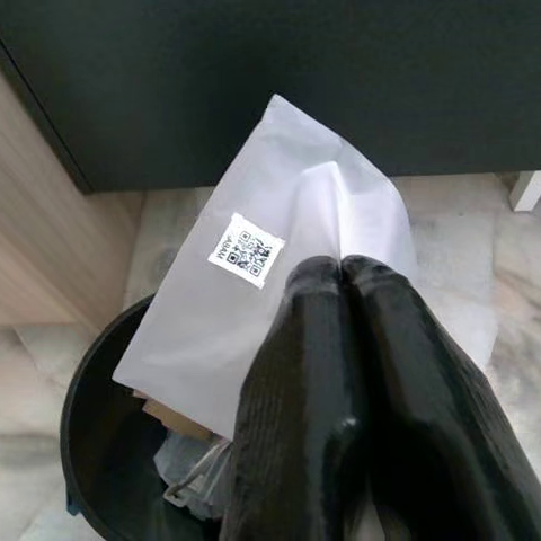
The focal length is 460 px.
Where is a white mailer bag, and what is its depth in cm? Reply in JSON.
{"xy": [274, 282], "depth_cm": 11.5}
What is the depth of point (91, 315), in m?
0.75
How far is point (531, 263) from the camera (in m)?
0.85
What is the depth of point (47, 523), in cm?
67.8
